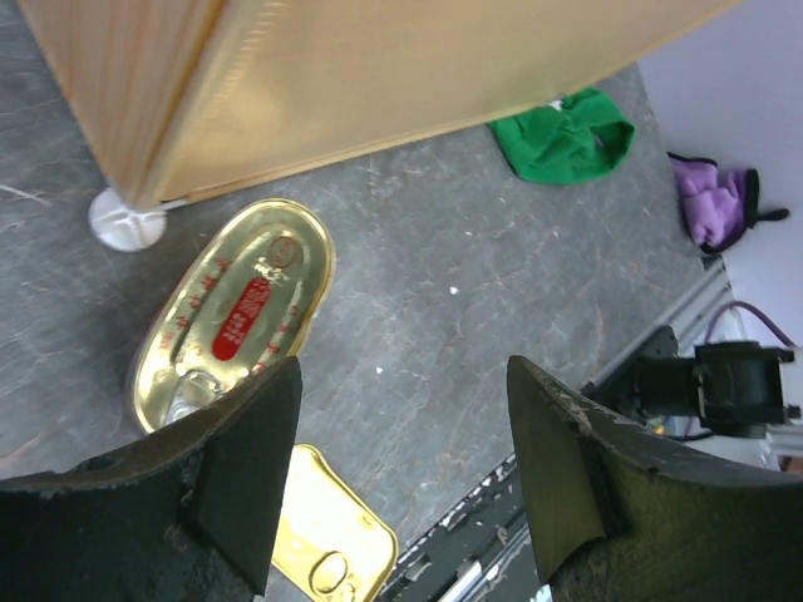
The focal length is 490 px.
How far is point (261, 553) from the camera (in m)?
0.11
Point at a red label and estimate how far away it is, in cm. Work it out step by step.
Position in the image: (255, 295)
Edges: (218, 357), (265, 279)
Size in pixels = sqrt((265 - 218)**2 + (357 - 279)**2) = 91 px
True size ~ 4.9 cm
Depth = focal length * true size / size in pixels = 490 * 4.9 / 91 = 26.4 cm
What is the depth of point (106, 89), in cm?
19.9
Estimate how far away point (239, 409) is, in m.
0.10
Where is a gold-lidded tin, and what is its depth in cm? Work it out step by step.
Position in the image: (335, 551)
Edges: (281, 571), (359, 499)
Size in pixels = sqrt((359 - 281)**2 + (571 - 499)**2) = 106 px
True size ~ 5.4 cm
Depth = focal length * true size / size in pixels = 490 * 5.4 / 106 = 25.0 cm
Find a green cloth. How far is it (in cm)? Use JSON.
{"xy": [572, 144], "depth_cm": 47.7}
